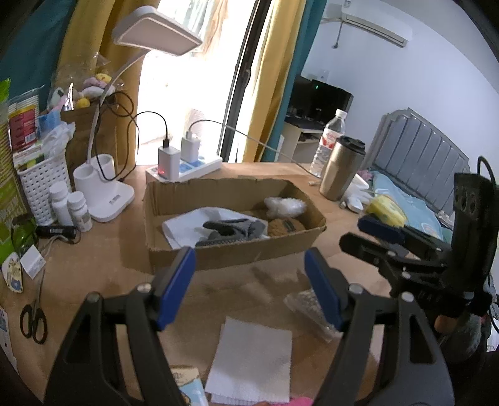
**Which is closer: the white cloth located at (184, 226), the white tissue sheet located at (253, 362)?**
The closer one is the white tissue sheet.

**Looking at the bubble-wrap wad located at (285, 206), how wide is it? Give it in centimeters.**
3.4 centimeters, roughly.

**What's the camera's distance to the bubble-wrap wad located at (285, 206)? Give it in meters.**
The bubble-wrap wad located at (285, 206) sits about 0.309 meters away.

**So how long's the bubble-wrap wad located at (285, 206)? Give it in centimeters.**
About 7.1 centimeters.

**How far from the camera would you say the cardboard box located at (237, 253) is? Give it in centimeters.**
Around 23.3 centimeters.

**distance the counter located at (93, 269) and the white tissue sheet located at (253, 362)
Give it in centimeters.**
Roughly 23.5 centimeters.

